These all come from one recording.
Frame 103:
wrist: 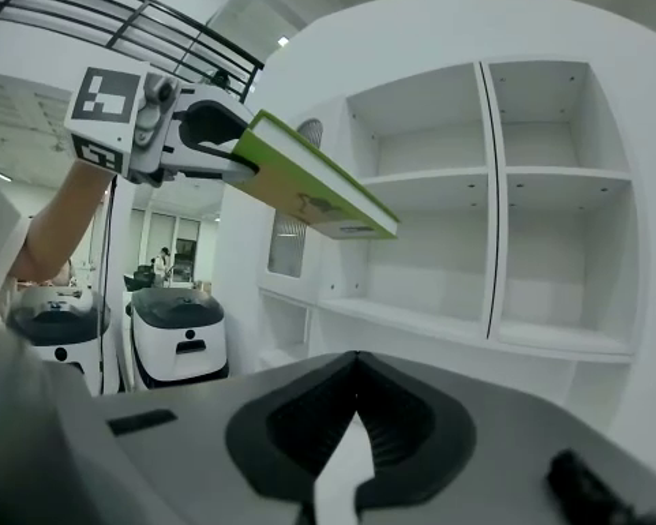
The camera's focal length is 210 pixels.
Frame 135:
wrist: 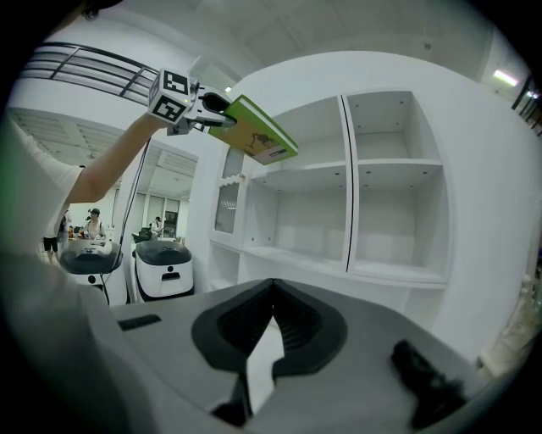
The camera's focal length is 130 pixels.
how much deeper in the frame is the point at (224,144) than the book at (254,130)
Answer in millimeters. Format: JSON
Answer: {"value_mm": 439}
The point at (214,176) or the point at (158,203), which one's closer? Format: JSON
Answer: {"value": "point at (214,176)"}
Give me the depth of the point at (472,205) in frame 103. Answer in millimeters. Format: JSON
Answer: {"value_mm": 461}
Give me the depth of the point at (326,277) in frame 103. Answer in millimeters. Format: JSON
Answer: {"value_mm": 574}
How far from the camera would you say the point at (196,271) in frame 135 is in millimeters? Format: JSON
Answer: {"value_mm": 1346}
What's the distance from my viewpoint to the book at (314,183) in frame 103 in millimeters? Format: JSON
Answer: {"value_mm": 219}
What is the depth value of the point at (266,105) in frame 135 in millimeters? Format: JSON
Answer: {"value_mm": 989}
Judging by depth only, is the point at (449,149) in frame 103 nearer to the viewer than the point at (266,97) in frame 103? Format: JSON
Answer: {"value": true}
